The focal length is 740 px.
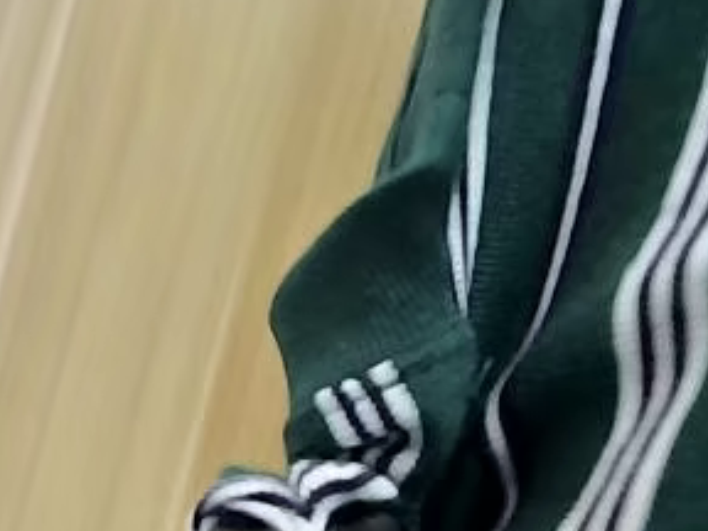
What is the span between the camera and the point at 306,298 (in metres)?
0.099

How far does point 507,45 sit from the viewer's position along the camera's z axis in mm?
117

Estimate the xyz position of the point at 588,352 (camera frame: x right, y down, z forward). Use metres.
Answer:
(0.027, 0.010, 0.089)

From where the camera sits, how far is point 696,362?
0.078 metres

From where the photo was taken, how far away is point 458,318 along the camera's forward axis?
0.315 feet

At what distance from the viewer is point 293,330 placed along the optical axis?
97 mm

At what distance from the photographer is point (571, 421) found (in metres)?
0.088

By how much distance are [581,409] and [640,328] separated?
11 mm

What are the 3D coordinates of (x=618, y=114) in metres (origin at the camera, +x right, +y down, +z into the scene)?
(0.034, -0.019, 0.106)

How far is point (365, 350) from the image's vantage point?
9.4cm

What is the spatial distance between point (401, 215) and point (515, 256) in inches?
0.69

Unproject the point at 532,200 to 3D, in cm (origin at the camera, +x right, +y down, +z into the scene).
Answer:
(2.4, -0.8, 10.9)

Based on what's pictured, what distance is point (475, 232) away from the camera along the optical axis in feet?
0.352

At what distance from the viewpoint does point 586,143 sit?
0.108 meters
